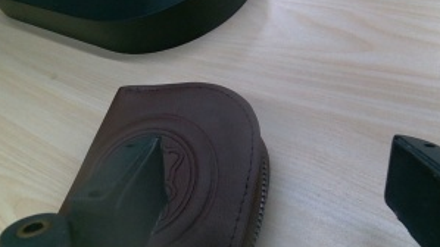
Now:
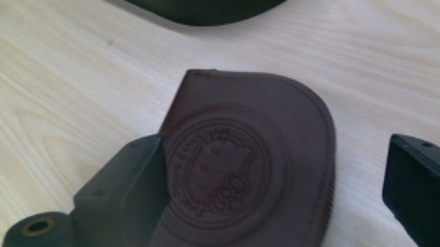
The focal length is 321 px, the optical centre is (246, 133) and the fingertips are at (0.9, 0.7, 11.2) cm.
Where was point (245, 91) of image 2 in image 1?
[173, 101]
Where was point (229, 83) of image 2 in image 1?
[158, 95]
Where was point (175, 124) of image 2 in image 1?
[105, 139]
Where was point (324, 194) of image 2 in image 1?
[250, 190]
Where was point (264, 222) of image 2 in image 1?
[190, 225]
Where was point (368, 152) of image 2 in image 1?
[302, 152]
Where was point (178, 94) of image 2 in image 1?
[109, 111]
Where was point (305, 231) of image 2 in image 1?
[232, 228]
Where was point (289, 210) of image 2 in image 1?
[215, 210]
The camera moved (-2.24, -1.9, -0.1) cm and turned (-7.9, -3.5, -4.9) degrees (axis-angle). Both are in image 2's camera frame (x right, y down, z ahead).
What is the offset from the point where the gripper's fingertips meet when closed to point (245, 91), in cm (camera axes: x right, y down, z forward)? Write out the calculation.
In image 1: (173, 101)
Lens distortion: small
Corrected for the turn = (173, 101) rotated by (7.9, 3.5, 4.9) degrees = (197, 51)
Parallax in x = 197 - 245 = -48 px
Pixels from centre = 197 - 246 = -49 px
Depth = (focal length * move right - pixels from centre * move ahead) / parallax = (321 * (-2.24) - (-49) * (-0.1)) / (-48) = (-719.04 - 4.9) / (-48) = -723.94 / (-48) = 15.1 cm
Right of the camera = (x - centre x) * depth / focal length = (245 - 246) * 15.1 / 321 = 0.0 cm
Down from the camera = (y - centre y) * depth / focal length = (91 - 133) * 15.1 / 321 = -2.0 cm
From the fingertips = (right, down, depth) - fingertips = (0.0, -2.0, 15.1) - (0.9, 0.7, 11.2) = (-0.9, -2.7, 3.9) cm
If I closed now, would that point be between the fingertips? no
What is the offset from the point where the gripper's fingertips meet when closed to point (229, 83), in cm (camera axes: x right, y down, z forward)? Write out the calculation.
In image 1: (158, 95)
Lens distortion: small
Corrected for the turn = (158, 95) rotated by (7.9, 3.5, 4.9) degrees = (182, 43)
Parallax in x = 182 - 229 = -47 px
Pixels from centre = 182 - 246 = -64 px
Depth = (focal length * move right - pixels from centre * move ahead) / parallax = (321 * (-2.24) - (-64) * (-0.1)) / (-47) = (-719.04 - 6.4) / (-47) = -725.44 / (-47) = 15.4 cm
Right of the camera = (x - centre x) * depth / focal length = (229 - 246) * 15.4 / 321 = -0.8 cm
Down from the camera = (y - centre y) * depth / focal length = (83 - 133) * 15.4 / 321 = -2.4 cm
From the fingertips = (right, down, depth) - fingertips = (-0.8, -2.4, 15.4) - (0.9, 0.7, 11.2) = (-1.7, -3.1, 4.2) cm
If I closed now, would that point be between the fingertips? no
